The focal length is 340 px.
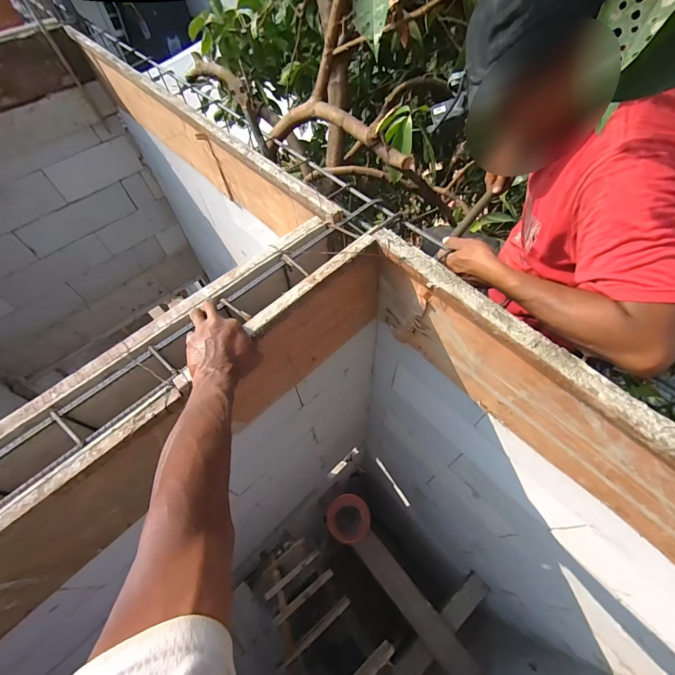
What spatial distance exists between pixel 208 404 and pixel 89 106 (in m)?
2.12

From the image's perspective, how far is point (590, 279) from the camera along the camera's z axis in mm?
523

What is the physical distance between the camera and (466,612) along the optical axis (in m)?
2.04

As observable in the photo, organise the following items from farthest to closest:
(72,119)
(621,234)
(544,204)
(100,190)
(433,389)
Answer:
(100,190)
(72,119)
(433,389)
(544,204)
(621,234)

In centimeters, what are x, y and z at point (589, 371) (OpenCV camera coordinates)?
(37.5, 5.1, 50.6)

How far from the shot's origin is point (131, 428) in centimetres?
49.0

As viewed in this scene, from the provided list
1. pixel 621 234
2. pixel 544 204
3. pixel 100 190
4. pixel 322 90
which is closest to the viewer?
pixel 621 234

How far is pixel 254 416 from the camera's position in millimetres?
806

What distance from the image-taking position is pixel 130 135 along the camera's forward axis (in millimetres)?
1921

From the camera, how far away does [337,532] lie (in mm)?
2115

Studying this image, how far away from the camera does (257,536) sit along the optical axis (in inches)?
65.63

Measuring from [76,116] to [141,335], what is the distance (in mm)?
1873

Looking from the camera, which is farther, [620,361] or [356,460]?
[356,460]

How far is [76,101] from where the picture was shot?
1683mm

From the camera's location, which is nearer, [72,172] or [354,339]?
[354,339]

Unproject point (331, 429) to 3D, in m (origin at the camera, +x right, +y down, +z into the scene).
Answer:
(-0.026, 0.360, 1.339)

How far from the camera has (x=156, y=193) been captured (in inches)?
86.48

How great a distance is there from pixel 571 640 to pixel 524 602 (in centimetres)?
25.1

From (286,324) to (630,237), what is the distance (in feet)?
1.76

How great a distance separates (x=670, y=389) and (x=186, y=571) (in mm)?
682

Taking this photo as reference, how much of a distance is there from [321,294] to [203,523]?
0.45 m

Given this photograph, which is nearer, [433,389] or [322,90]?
[433,389]

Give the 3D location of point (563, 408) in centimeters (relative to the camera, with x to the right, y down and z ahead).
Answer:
(39.5, 12.5, 59.5)
